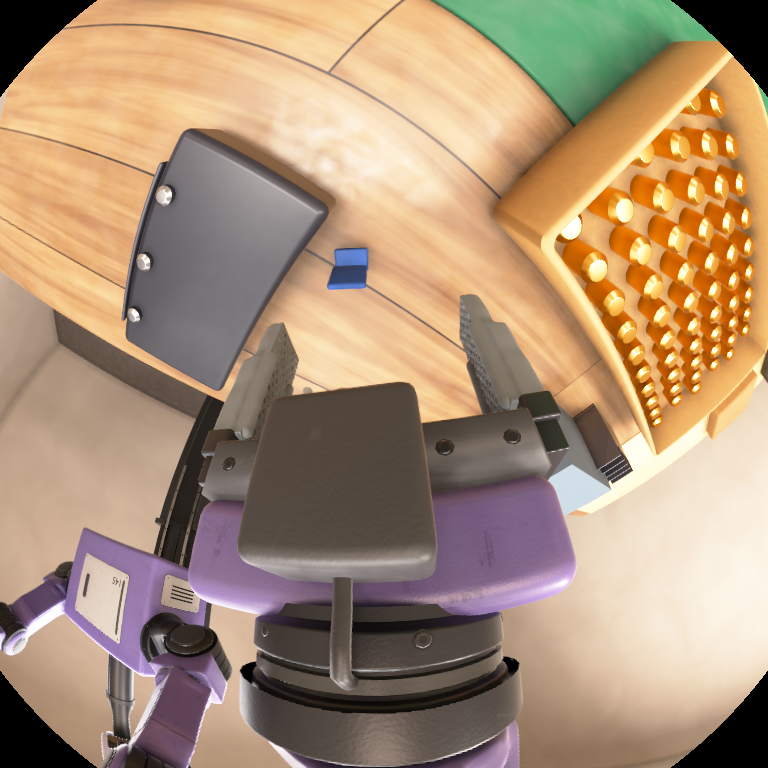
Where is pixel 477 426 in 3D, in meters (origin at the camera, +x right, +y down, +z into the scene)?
(0.024, 0.011, 0.072)

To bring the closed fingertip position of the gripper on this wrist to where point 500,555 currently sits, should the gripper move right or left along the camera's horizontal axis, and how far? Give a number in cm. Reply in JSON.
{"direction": "right", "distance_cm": 2.9}

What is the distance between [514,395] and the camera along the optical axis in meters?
0.090

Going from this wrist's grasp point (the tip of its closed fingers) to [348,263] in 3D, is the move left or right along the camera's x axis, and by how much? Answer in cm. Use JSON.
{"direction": "left", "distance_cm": 2.5}

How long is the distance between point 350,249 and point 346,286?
5.6cm

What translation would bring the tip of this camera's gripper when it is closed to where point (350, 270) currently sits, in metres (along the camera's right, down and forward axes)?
(-0.020, -0.057, 0.055)

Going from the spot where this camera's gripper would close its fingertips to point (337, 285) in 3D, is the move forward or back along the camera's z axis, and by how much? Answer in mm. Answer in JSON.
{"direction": "forward", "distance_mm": 38}

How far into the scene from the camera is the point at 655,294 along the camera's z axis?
0.191 metres

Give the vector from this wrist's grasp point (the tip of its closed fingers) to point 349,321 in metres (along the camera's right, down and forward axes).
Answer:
(-0.029, -0.032, 0.127)

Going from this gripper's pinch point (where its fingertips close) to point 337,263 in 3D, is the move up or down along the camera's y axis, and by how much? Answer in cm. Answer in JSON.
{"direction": "up", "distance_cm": 7.4}

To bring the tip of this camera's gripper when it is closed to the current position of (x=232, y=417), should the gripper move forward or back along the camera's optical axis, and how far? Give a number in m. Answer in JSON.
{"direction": "back", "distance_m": 0.055}

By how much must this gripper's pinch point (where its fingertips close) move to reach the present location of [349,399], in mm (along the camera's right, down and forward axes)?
(-1, 33, -100)

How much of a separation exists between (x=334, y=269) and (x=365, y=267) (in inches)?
0.96

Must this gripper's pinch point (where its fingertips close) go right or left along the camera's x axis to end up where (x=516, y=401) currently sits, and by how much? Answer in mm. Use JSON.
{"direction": "right", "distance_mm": 49}

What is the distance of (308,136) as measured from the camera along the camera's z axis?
0.158m

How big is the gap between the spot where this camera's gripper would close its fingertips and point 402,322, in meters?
0.136

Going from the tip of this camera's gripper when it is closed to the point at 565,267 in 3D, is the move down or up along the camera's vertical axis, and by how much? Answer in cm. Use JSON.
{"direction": "up", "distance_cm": 4.1}

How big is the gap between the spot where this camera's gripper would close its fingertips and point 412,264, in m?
0.120

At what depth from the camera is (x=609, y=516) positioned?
1.361 metres
